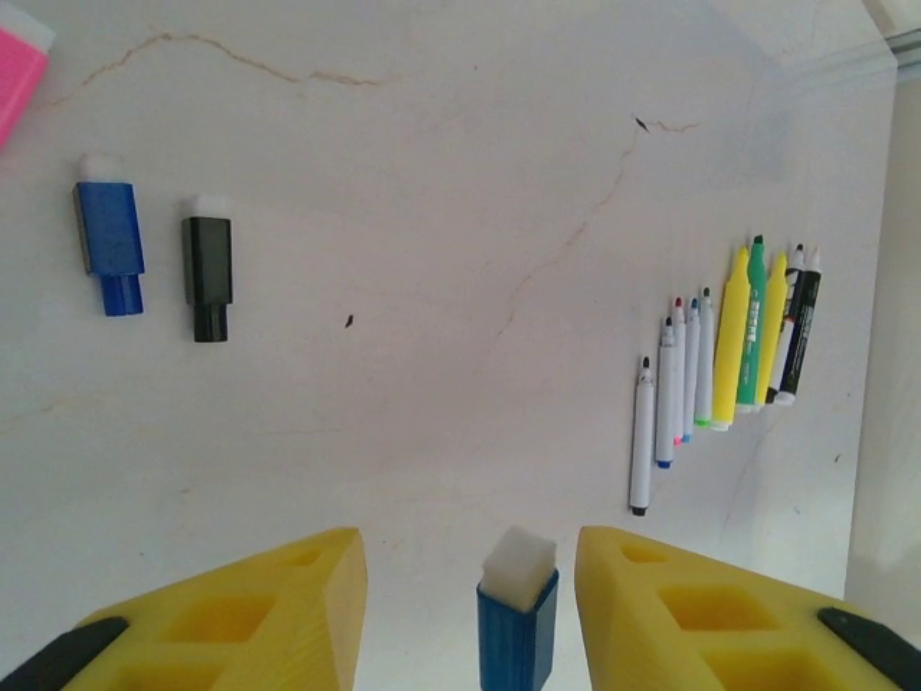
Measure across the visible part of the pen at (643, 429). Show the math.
True size ≈ 8.9 cm
Edges: (638, 516), (648, 358)
Size in the image = √((648 − 638)² + (516 − 358)²) = 158 px
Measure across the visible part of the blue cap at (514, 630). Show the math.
True size ≈ 1.3 cm
Edges: (479, 630), (553, 630)
Size in the image = 553 − 479 = 74 px
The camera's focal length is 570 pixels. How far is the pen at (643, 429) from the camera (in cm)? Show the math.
Distance from the camera = focal length × true size / size in the image = 570 × 8.9 / 158 = 32.1 cm
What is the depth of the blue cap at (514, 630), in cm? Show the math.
Distance from the camera = focal length × true size / size in the image = 570 × 1.3 / 74 = 10.0 cm
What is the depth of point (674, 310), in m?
0.333
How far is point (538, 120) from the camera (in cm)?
25.2
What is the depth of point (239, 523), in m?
0.176
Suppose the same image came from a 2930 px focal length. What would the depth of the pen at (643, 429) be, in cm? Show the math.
Distance from the camera = focal length × true size / size in the image = 2930 × 8.9 / 158 = 165.0 cm
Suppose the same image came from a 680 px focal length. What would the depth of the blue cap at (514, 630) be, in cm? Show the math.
Distance from the camera = focal length × true size / size in the image = 680 × 1.3 / 74 = 11.9 cm
